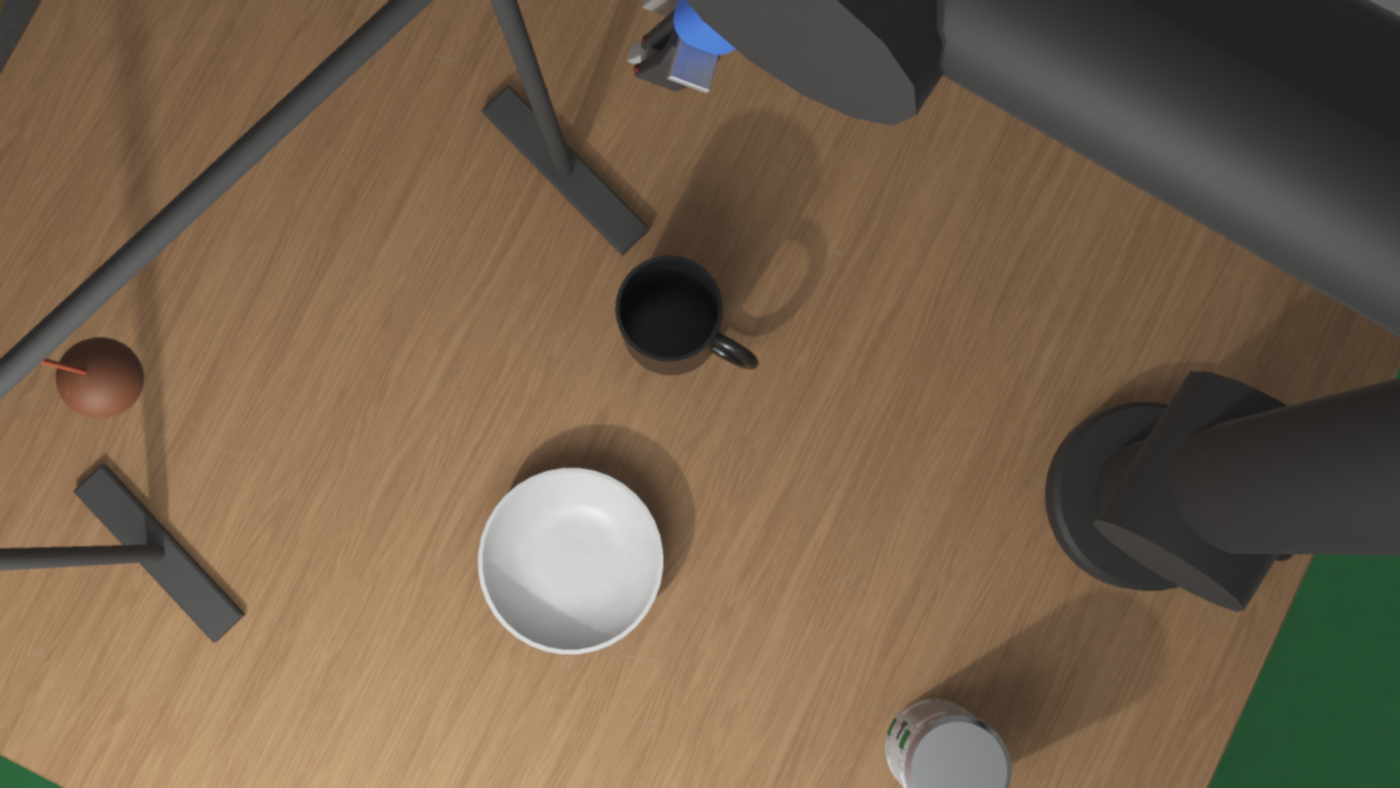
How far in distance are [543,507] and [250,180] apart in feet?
1.145

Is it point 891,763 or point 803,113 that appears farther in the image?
point 803,113

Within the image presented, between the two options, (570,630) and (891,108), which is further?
(570,630)

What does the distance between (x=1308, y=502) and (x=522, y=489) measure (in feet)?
1.885

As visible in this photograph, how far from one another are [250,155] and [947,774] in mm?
617

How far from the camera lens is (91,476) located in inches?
43.24

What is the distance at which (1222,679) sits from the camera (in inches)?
43.22

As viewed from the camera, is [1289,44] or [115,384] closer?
[1289,44]

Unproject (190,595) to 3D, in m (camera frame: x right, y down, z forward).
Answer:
(-0.387, 0.153, 1.090)

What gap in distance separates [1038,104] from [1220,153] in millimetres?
62

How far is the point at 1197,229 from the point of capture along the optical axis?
3.711 feet

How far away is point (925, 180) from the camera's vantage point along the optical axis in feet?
3.721

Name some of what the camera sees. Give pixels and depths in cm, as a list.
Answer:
- ball (101, 379): 73.0 cm
- can (945, 748): 98.4 cm

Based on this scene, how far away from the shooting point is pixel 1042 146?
44.76 inches

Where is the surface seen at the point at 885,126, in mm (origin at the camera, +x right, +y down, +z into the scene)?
(147, -212, 1138)

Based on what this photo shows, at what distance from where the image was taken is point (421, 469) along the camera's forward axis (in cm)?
111.1

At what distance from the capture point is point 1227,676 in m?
1.098

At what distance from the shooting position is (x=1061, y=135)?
1.562 feet
